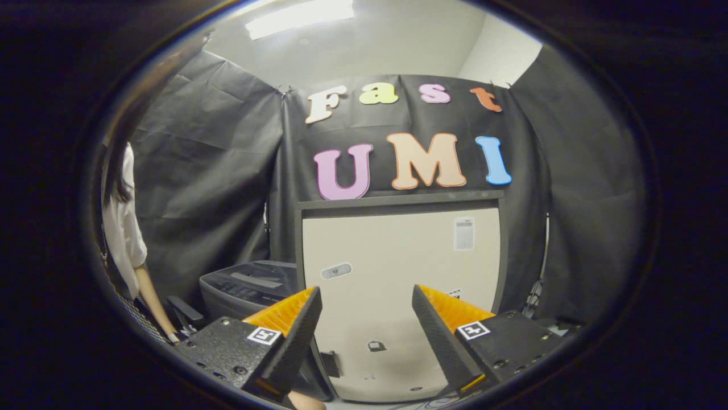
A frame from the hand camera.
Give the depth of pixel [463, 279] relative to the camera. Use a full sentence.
From the viewpoint of this photo, pixel [463, 279] is 20.9 cm away.

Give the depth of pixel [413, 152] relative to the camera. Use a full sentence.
From the viewpoint of this photo, pixel [413, 152] is 60.5 cm away.

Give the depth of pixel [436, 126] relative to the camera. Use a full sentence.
From the viewpoint of this photo, pixel [436, 126] is 59.9 cm away.

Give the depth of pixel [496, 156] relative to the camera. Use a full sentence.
From the viewpoint of this photo, pixel [496, 156] is 55.5 cm away.

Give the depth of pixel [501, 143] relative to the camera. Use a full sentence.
From the viewpoint of this photo, pixel [501, 143] is 55.3 cm away.

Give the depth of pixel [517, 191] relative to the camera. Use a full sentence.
From the viewpoint of this photo, pixel [517, 191] is 52.7 cm away.

